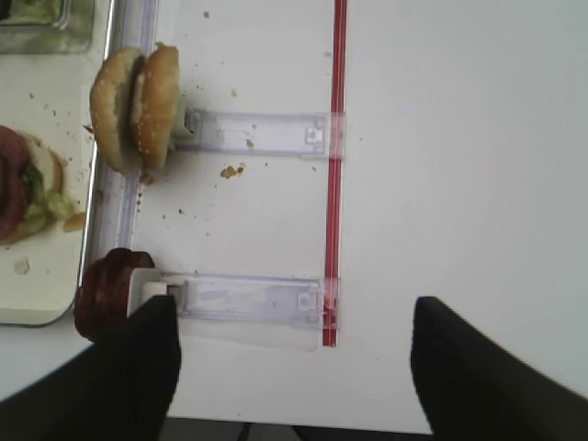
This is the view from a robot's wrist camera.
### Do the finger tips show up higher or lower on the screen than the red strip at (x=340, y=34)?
In the shot, the finger tips appear lower than the red strip at (x=340, y=34).

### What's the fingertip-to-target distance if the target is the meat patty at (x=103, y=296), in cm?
Estimated at 21.2 centimeters.

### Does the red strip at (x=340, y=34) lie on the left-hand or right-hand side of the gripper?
Right, I think.

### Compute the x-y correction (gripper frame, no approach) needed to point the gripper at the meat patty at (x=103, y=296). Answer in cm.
You'd move 12.3 centimeters left and 8.6 centimeters down.

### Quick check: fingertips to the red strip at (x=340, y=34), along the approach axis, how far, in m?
That'd be 0.304 meters.

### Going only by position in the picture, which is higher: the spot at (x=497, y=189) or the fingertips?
In the picture, the spot at (x=497, y=189) appears higher than the fingertips.

